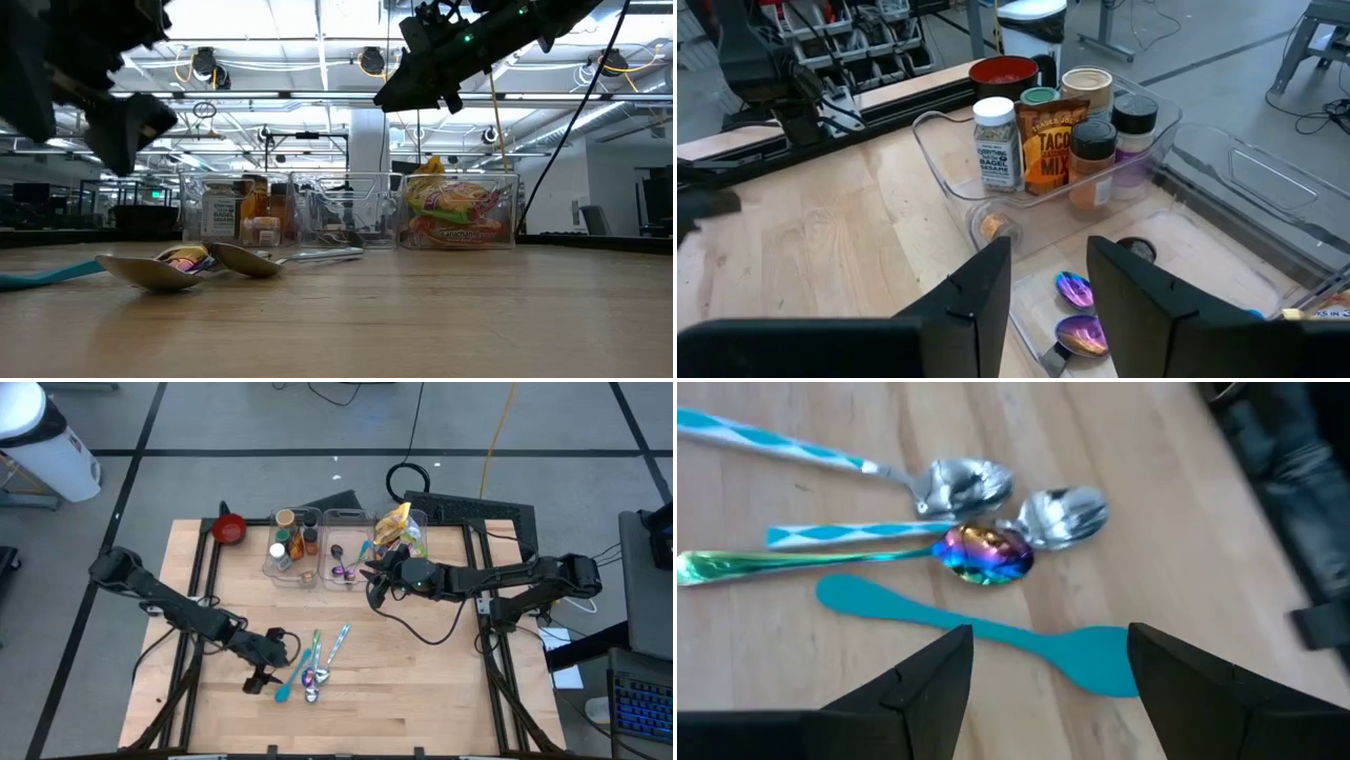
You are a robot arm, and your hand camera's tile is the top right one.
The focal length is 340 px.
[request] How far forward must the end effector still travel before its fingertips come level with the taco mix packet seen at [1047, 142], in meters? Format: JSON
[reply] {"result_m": 0.262}
